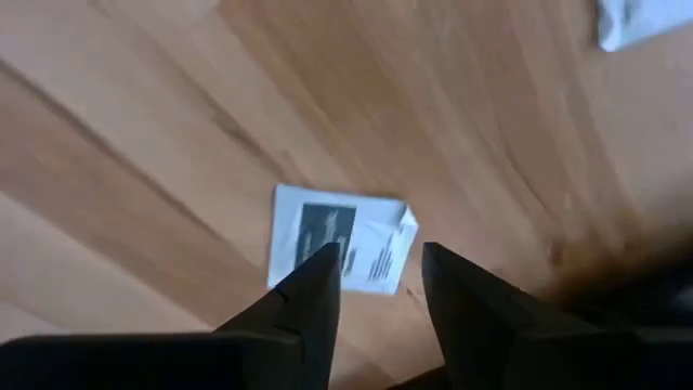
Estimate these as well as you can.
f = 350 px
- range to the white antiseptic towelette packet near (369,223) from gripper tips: 32 mm
